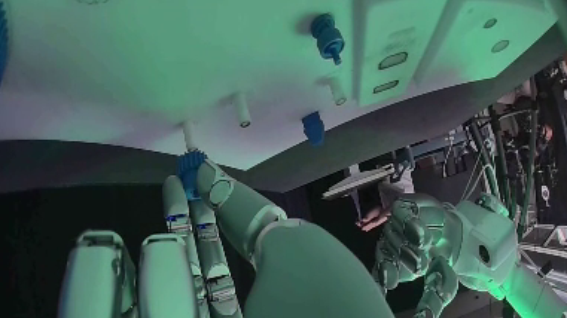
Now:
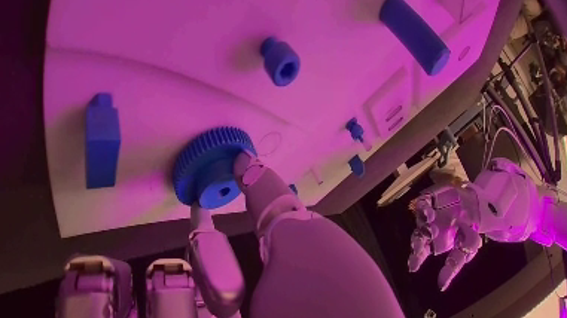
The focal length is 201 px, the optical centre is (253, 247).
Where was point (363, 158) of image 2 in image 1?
[327, 125]
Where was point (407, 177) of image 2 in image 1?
[355, 180]
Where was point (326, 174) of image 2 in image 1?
[266, 125]
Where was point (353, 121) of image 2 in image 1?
[330, 24]
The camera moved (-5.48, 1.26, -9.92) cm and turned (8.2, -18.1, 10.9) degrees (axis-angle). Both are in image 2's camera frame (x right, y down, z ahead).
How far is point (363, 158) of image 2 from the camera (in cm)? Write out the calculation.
In image 1: (327, 125)
Lens distortion: too large to triangulate
Depth: about 29.4 cm
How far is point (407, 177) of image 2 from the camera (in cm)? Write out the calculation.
In image 1: (355, 180)
Lens distortion: too large to triangulate
Depth: about 125.8 cm
